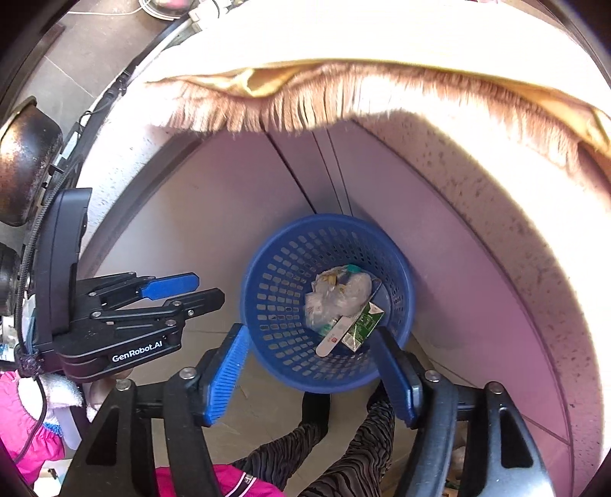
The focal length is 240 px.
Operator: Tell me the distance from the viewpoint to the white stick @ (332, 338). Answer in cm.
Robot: 40.8 cm
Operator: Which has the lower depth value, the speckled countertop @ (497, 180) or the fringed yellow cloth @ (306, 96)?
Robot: the speckled countertop
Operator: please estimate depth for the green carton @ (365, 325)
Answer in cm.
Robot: 40.4 cm
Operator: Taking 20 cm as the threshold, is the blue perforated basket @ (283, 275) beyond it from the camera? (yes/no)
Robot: yes
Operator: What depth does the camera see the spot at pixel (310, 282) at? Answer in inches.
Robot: 18.6 in
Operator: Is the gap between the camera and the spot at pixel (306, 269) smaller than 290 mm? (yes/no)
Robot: no
